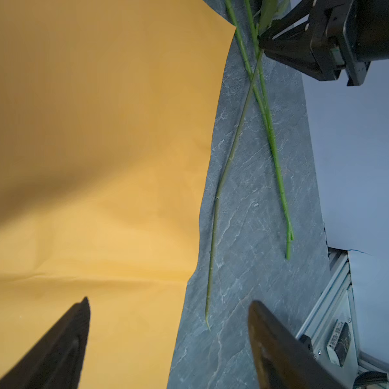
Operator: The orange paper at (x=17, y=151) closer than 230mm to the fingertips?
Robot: Yes.
